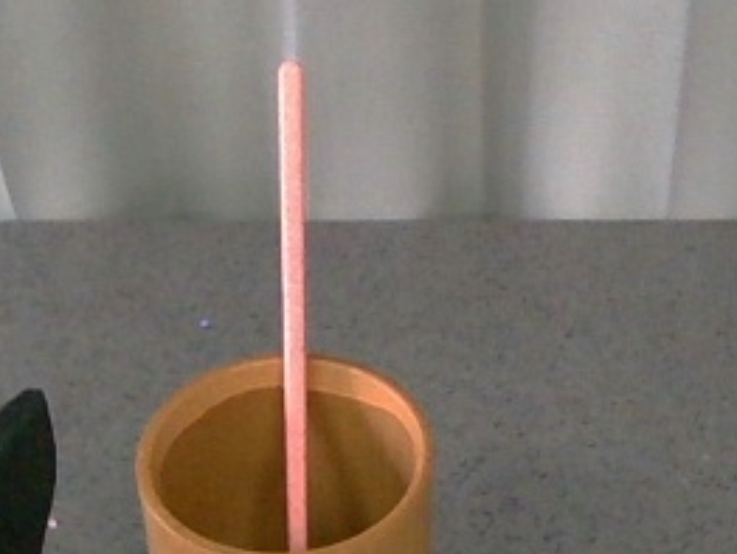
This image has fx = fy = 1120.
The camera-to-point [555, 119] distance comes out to 62.9 cm.
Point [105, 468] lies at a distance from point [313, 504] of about 16.2 cm.
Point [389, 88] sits 61.4 cm from the camera.
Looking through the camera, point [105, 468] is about 50.0 cm away.
